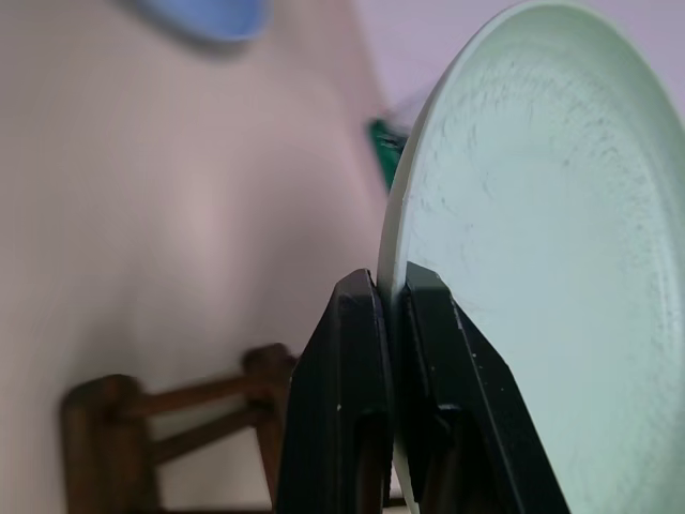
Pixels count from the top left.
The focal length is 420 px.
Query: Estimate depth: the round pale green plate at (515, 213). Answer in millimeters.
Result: Roughly 139mm
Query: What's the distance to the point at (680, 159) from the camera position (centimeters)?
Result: Roughly 18.4cm
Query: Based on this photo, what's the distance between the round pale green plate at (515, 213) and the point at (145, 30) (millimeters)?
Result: Roughly 257mm
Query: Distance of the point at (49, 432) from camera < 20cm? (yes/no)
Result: Yes
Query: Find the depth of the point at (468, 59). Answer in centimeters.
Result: Roughly 11.2cm
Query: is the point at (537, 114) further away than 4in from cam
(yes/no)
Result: Yes
